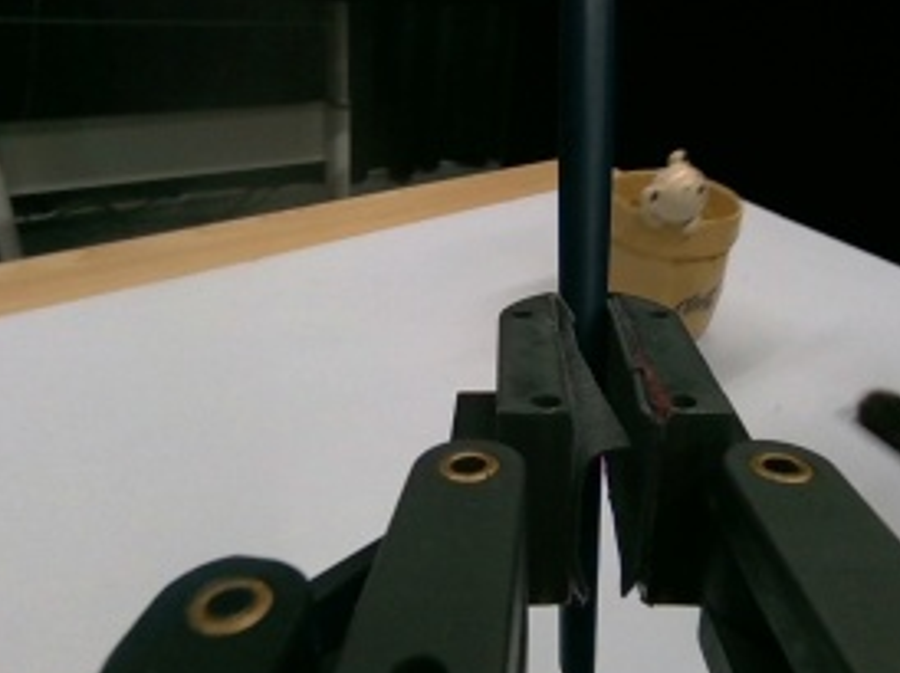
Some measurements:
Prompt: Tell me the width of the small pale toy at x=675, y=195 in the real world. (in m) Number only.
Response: 0.028

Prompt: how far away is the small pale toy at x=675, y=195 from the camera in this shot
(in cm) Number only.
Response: 31.9

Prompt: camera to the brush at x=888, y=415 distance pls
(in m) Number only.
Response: 0.333

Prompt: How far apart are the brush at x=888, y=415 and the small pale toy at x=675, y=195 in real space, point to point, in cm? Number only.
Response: 14.5

